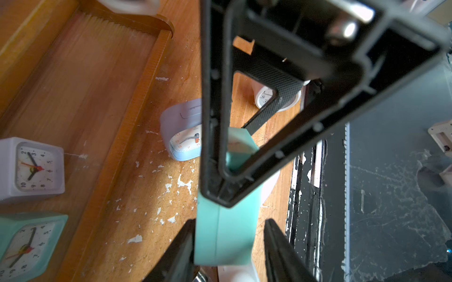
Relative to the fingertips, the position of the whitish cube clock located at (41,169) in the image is higher.
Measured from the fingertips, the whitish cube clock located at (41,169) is 24 centimeters away.
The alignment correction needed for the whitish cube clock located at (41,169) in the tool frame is 22 centimeters to the left and 3 centimeters down.
